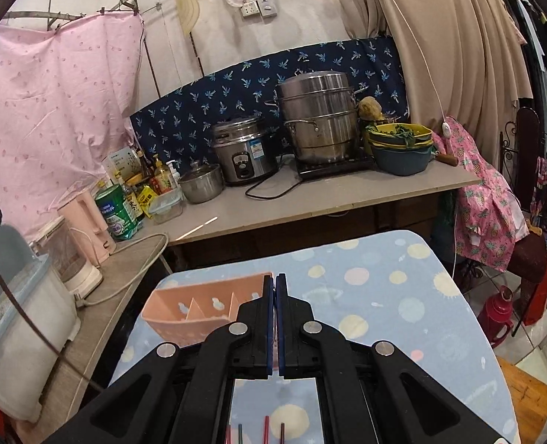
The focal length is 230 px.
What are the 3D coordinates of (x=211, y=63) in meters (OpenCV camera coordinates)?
(-0.333, -0.846, 0.983)

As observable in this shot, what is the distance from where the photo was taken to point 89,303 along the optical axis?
42.3 cm

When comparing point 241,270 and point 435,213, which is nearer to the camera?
point 241,270

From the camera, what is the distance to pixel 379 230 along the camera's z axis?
79.0 cm

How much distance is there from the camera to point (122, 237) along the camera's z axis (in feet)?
2.542

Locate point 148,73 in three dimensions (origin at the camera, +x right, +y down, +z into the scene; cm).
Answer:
(-72.2, -86.3, 98.2)

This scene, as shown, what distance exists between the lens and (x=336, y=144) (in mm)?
739

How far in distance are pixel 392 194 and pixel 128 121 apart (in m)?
1.321

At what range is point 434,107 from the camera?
0.795 m

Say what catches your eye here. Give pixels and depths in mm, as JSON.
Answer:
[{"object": "blue table", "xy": [403, 292], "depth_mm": 343}, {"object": "kitchen counter", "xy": [273, 210], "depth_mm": 678}, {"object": "pink kettle", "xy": [87, 222], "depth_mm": 569}, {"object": "steel steamer pot", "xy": [317, 117], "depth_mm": 685}, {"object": "rice cooker", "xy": [243, 155], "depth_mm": 853}, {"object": "pink divided utensil holder", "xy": [199, 311], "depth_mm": 309}]

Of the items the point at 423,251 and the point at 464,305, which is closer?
the point at 464,305

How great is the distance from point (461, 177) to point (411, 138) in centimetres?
23.6

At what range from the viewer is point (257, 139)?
0.849 meters

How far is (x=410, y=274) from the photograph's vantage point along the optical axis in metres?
0.372

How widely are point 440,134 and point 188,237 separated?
3.891 feet

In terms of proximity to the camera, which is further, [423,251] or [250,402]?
[423,251]

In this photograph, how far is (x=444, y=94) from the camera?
2.440 ft

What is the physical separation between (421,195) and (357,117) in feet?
1.197
